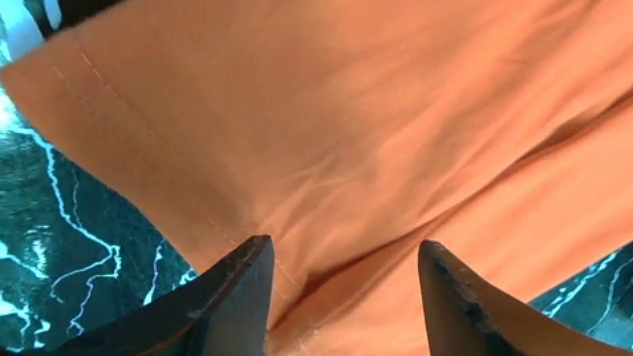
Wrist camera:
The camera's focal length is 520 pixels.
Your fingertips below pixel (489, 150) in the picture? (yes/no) Yes.
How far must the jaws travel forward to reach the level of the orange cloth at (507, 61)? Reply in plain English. Estimated 0.05 m.
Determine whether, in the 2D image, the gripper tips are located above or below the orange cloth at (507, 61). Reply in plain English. The gripper tips appear below the orange cloth at (507, 61) in the 2D image.
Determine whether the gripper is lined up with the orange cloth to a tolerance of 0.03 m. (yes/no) No.
